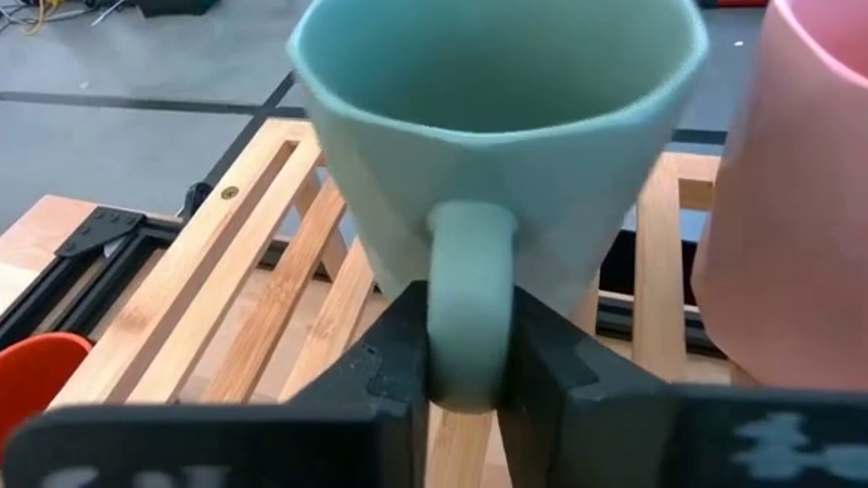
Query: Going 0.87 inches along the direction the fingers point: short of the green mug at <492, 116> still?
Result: yes
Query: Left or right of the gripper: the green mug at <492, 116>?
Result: right
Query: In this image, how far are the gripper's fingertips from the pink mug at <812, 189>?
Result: roughly 3 inches
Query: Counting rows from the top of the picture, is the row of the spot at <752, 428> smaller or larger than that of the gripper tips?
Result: larger
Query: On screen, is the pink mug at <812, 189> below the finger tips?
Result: no
